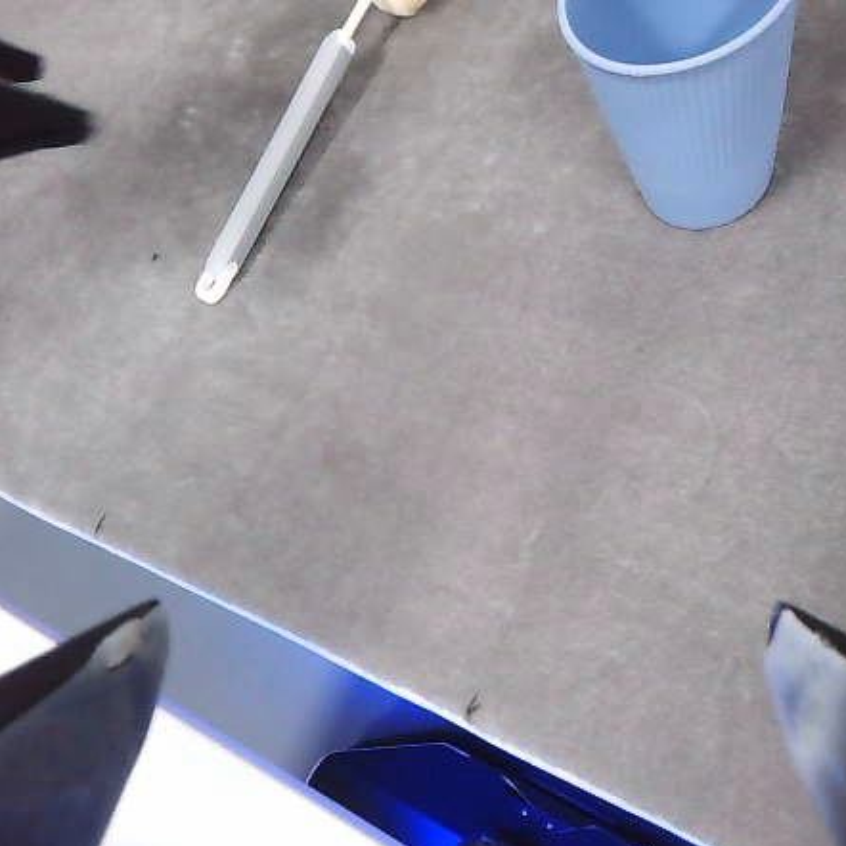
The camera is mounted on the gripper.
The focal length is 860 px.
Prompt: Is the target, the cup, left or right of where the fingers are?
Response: right

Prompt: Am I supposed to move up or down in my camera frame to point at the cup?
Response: up

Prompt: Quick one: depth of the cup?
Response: 28.3 cm

